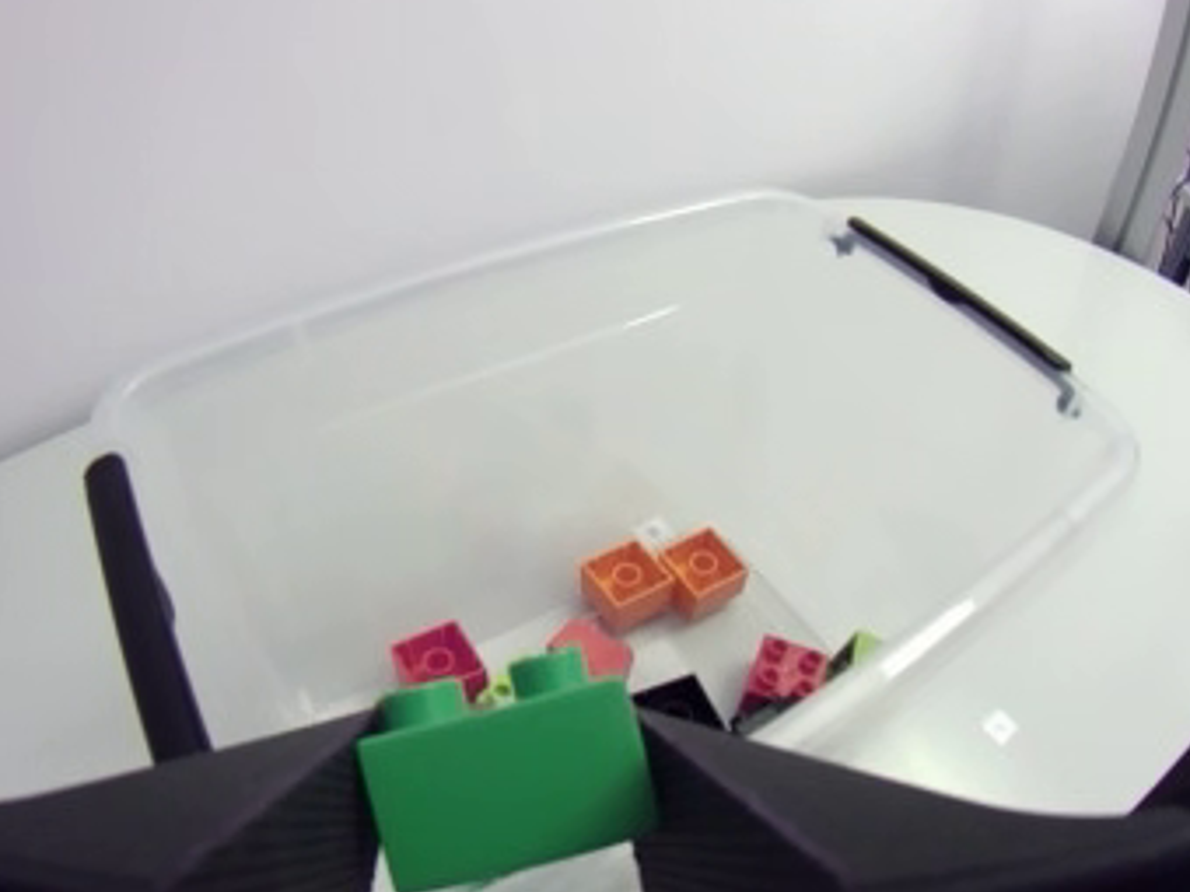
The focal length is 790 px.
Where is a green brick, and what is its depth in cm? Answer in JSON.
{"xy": [509, 771], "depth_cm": 8.4}
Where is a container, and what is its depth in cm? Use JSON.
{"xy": [467, 404], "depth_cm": 28.0}
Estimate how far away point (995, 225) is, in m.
0.689
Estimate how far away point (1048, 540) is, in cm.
16.8
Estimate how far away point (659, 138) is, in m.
0.589
